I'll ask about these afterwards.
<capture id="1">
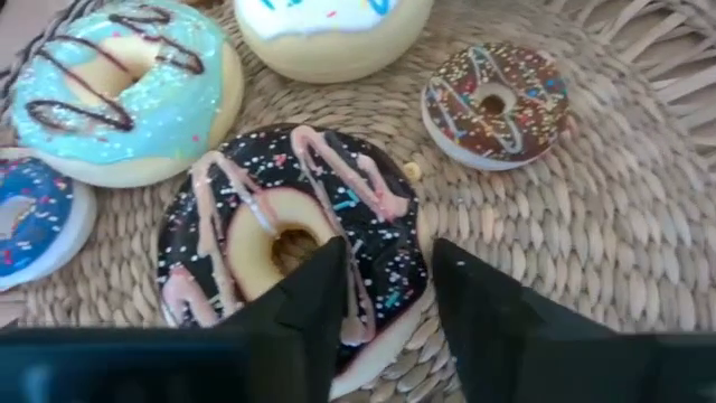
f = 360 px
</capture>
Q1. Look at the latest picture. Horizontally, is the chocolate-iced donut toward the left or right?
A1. right

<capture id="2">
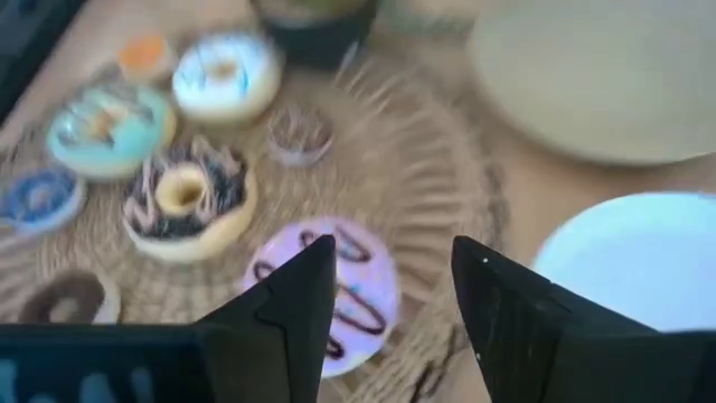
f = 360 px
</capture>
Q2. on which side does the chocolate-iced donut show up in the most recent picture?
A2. left

